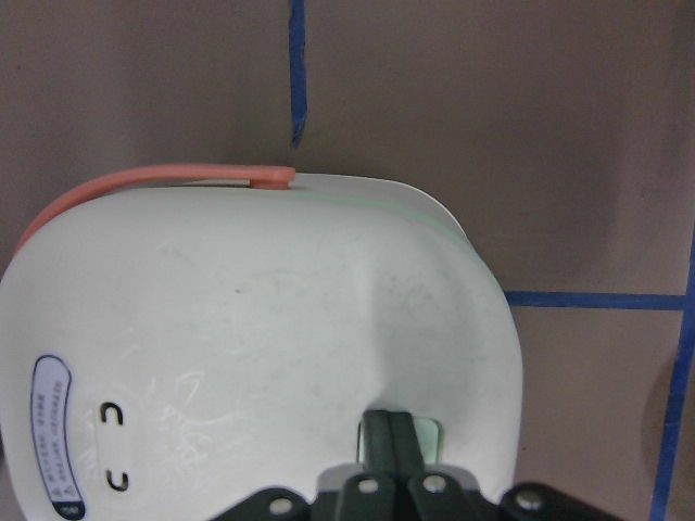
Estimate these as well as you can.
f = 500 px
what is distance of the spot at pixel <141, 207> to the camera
16.0 cm.
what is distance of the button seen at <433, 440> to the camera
15.2 cm.
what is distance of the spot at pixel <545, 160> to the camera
30.1 cm.
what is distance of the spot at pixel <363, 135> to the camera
31.2 cm.
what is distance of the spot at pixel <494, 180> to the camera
30.8 cm.
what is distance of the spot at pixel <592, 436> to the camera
34.0 cm.
